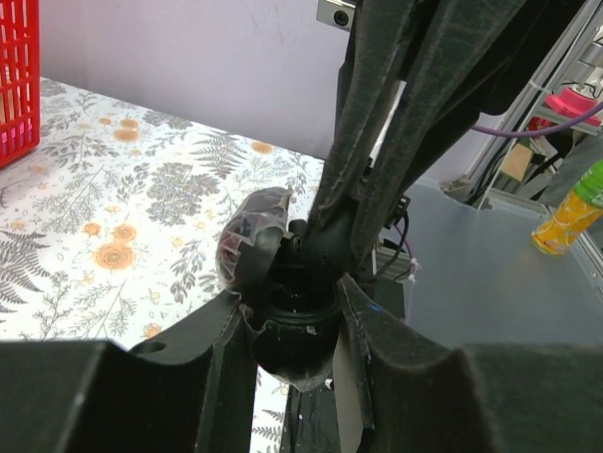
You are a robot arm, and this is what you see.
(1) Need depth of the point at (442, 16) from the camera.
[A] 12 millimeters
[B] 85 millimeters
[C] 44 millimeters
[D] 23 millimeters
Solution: B
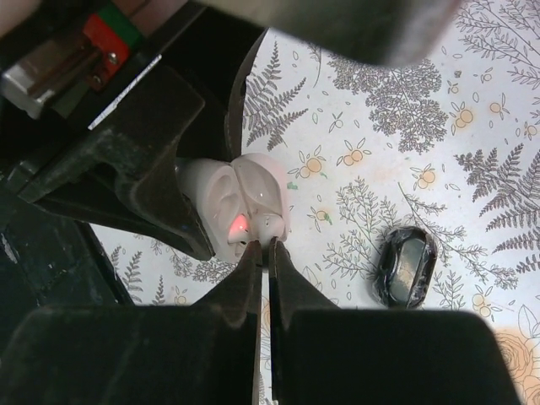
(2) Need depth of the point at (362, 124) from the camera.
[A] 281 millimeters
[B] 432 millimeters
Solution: A
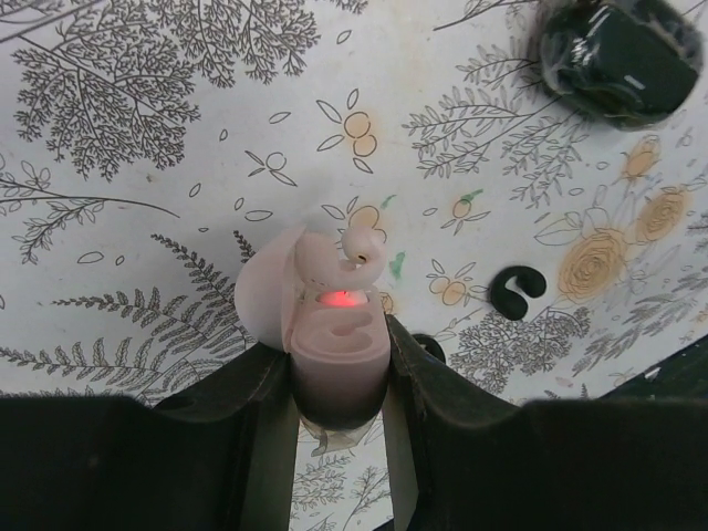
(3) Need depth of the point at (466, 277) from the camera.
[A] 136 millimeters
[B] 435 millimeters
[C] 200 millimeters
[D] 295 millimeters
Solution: C
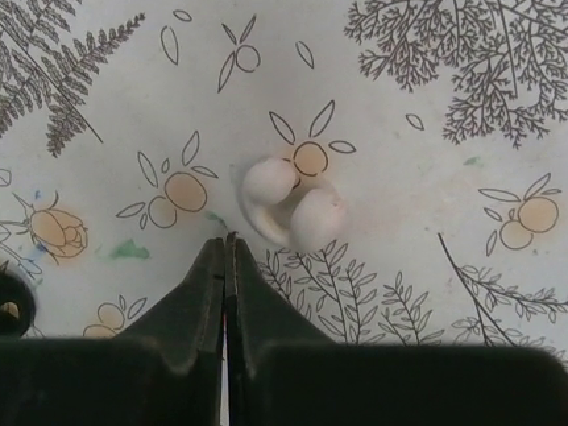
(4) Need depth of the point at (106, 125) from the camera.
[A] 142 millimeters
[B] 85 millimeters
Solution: A
